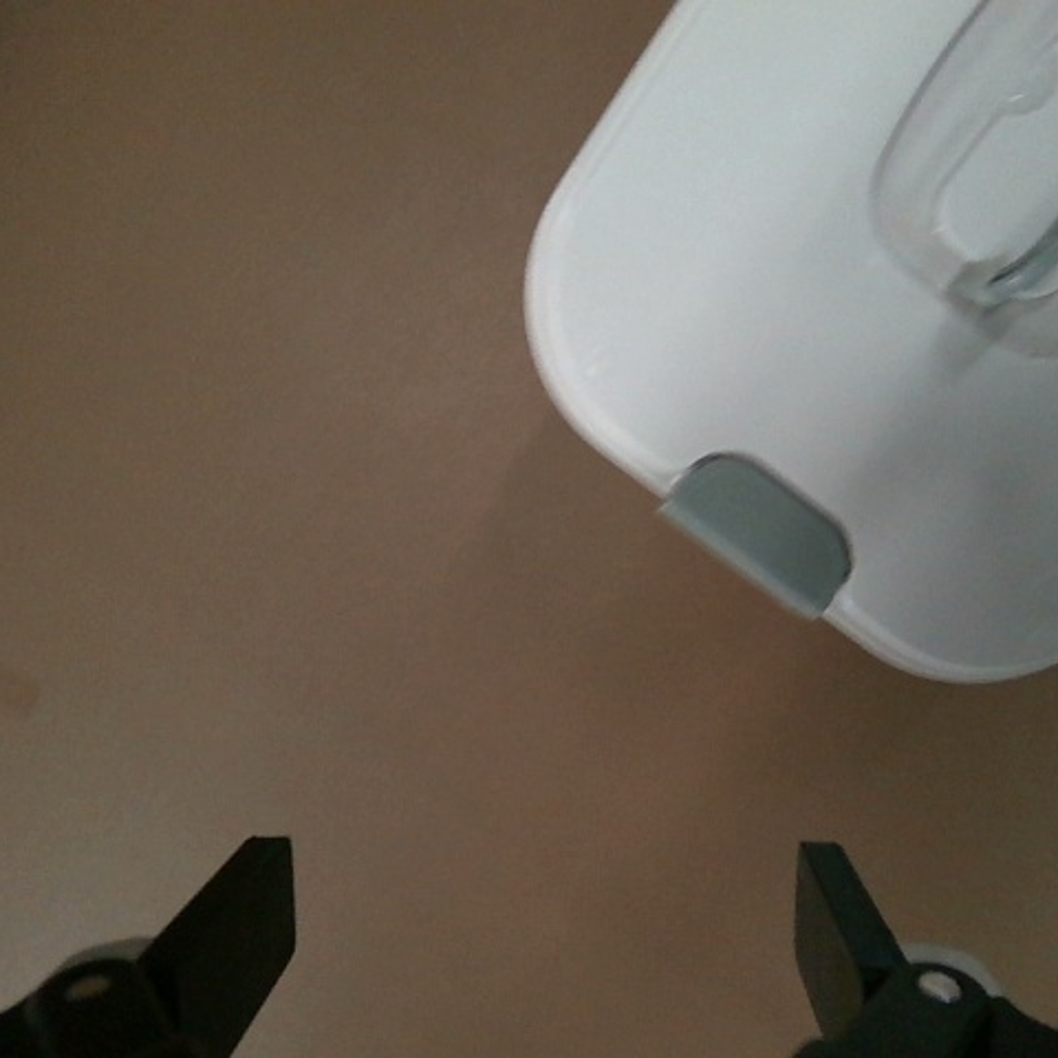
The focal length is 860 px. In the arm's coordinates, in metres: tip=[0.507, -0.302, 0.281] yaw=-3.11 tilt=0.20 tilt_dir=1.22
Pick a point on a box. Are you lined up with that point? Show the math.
Box: pixel (816, 331)
Spot straight below the gripper: (622, 514)
Offset right in the image ≈ 0.068 m
Offset up in the image ≈ 0.093 m
Image right, in the arm's axes = (cos(yaw), sin(yaw)) = (cos(-3.11), sin(-3.11)) = (-1.000, -0.032)
Image up, in the arm's axes = (-sin(yaw), cos(yaw)) = (0.032, -1.000)
Move = offset right × image right + offset up × image up = 0.068 × (-1.000, -0.032) + 0.093 × (0.032, -1.000) = (-0.065, -0.095) m
Target = tip + move = (0.507, -0.302) + (-0.065, -0.095) = (0.442, -0.397) m
Distance to move = √((-0.065)² + (-0.095)²) = 0.115 m
Lined up (within 0.02 m)? 0.115 ≥ 0.02, so no
